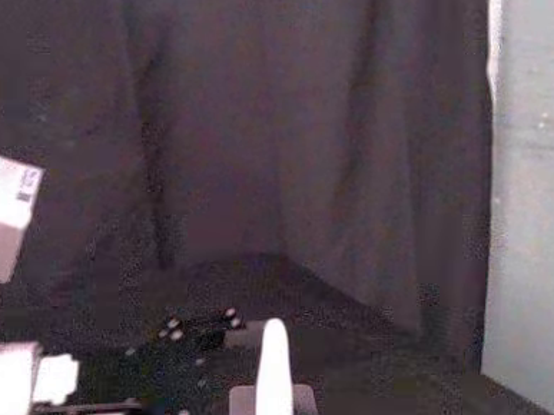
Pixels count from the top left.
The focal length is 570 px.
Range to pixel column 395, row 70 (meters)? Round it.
0.81 m
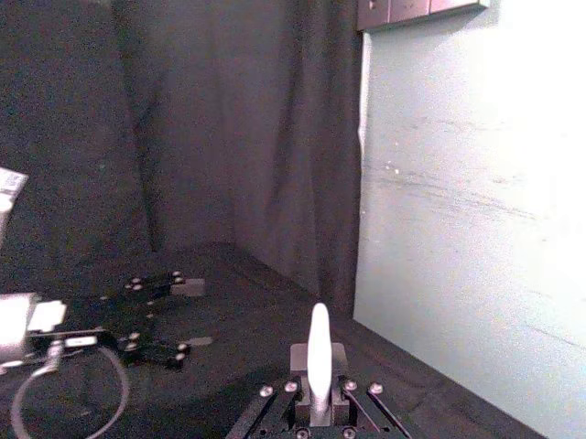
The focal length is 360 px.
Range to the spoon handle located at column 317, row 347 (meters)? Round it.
0.14 m
